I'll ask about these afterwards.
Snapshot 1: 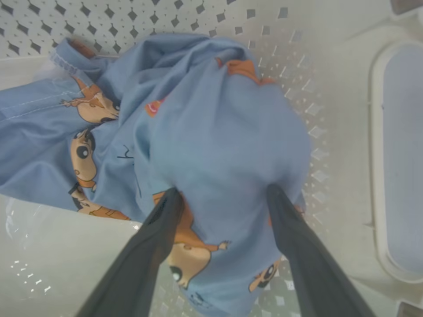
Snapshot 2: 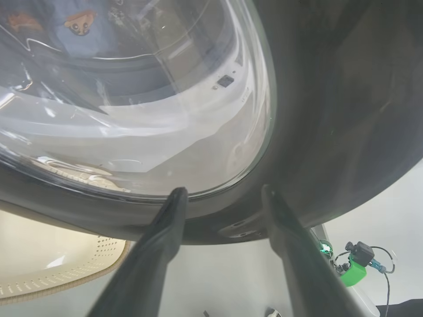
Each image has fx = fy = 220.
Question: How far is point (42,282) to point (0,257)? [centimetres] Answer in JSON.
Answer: {"answer_cm": 9.3}

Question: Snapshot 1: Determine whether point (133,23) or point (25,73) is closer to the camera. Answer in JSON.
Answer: {"answer": "point (133,23)"}

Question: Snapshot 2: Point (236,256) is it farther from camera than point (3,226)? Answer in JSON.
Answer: {"answer": true}

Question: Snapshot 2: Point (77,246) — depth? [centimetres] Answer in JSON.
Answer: {"answer_cm": 53.2}

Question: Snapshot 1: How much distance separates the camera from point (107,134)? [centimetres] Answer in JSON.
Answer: {"answer_cm": 14.3}

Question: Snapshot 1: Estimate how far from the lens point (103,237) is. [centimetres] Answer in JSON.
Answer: {"answer_cm": 18.9}

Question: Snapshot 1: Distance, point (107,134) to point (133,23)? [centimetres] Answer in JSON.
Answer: {"answer_cm": 7.3}

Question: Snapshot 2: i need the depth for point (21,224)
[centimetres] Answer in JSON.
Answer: {"answer_cm": 48.1}

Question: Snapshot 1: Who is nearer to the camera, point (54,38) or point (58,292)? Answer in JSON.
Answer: {"answer": "point (54,38)"}

